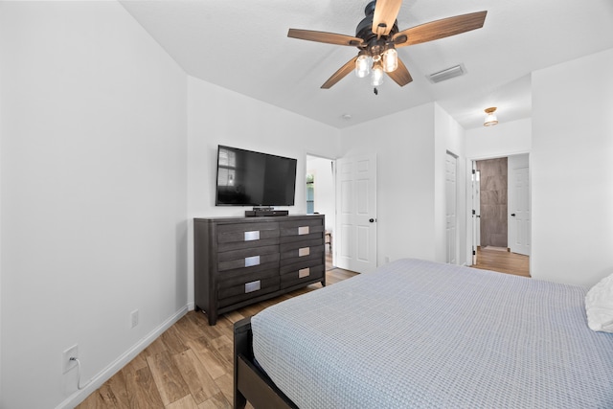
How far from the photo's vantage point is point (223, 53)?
2281mm

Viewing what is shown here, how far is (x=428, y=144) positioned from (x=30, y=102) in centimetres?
378

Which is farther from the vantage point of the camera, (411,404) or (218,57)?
(218,57)

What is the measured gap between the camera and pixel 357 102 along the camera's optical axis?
11.0 feet

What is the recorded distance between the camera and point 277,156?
10.9ft

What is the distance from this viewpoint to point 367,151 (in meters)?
4.13

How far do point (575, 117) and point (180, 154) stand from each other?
13.0 ft

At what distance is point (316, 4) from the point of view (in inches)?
67.2

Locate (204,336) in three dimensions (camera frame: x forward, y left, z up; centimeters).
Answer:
(217, 91, -118)

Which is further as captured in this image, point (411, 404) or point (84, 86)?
point (84, 86)

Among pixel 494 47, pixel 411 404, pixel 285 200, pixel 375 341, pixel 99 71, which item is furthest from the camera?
pixel 285 200

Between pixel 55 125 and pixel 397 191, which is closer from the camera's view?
pixel 55 125

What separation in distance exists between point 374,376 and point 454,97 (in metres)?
3.54

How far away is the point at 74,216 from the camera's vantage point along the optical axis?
143 cm

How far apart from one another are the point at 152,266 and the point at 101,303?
0.52m

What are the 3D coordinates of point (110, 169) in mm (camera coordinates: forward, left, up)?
(1671, 1344, 243)

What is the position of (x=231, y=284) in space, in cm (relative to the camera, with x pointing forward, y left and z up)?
(247, 76, -81)

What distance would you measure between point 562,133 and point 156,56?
3.95 metres

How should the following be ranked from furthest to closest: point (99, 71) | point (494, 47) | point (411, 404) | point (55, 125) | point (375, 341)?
point (494, 47)
point (99, 71)
point (55, 125)
point (375, 341)
point (411, 404)

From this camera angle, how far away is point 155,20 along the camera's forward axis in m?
1.88

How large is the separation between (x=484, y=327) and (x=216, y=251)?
209 centimetres

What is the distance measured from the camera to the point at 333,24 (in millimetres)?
1899

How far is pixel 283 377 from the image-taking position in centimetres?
102
